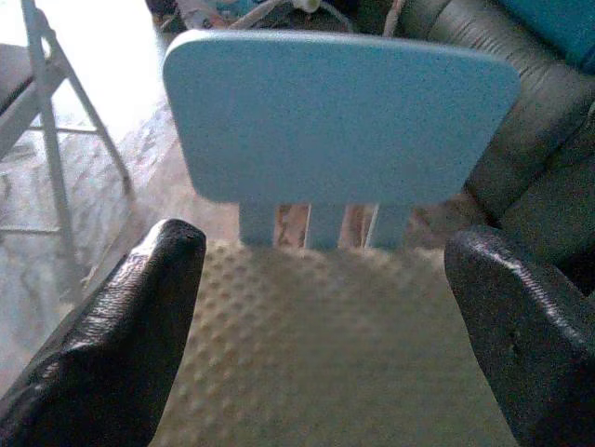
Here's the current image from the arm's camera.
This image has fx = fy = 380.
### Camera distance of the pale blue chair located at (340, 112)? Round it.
0.39 m

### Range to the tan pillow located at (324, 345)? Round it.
0.40 m

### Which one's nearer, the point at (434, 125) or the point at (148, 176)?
the point at (434, 125)

